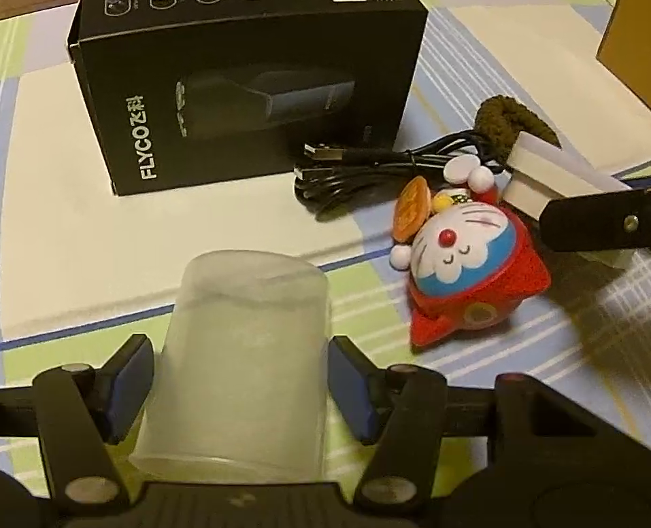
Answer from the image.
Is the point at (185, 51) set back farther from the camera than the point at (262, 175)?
No.
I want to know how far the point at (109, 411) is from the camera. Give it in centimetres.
9.5 centimeters.
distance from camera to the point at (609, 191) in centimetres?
16.1 centimeters.
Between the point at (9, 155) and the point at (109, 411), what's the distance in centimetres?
17.2 centimeters.
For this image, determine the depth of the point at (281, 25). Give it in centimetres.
15.6 centimeters.
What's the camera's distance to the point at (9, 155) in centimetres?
20.4 centimeters.
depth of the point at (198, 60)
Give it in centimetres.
15.7 centimeters.
